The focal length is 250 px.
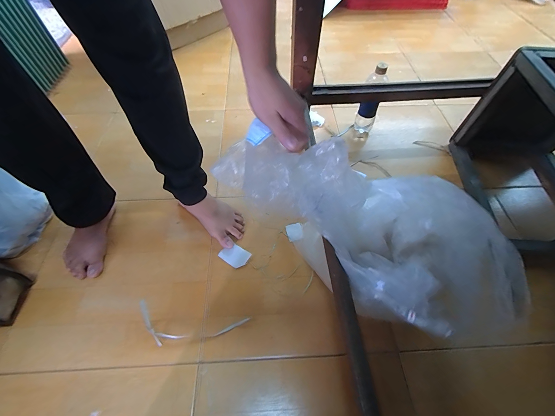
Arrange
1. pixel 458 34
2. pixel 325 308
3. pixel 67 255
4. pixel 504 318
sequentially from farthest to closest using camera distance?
pixel 458 34 → pixel 67 255 → pixel 325 308 → pixel 504 318

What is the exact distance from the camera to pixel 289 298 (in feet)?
1.831

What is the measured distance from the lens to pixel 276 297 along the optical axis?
0.563 metres

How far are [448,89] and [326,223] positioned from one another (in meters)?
0.601

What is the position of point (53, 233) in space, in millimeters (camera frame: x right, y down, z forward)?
(-557, 64, 629)

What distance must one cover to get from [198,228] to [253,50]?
17.98 inches

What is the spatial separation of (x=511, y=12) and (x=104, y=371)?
2264 millimetres

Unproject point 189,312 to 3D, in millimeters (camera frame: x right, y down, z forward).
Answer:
(-190, 226, 544)

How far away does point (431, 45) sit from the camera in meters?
1.240

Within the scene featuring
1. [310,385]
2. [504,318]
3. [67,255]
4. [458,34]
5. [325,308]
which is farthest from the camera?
[458,34]

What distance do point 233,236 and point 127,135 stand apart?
1.664ft

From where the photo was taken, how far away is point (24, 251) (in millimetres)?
629

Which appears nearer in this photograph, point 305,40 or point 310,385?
point 310,385

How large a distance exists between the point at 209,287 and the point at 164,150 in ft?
1.042

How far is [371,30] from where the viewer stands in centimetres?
125.0

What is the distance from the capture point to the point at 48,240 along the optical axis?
62.6cm

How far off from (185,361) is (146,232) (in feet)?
1.079

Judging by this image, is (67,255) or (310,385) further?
(67,255)

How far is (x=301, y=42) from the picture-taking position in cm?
55.7

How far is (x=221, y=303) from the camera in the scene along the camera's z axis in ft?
1.831

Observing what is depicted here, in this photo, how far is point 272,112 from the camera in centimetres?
34.9

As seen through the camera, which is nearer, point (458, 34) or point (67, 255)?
point (67, 255)

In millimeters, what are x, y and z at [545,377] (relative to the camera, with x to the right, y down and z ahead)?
(521, 329, 490)
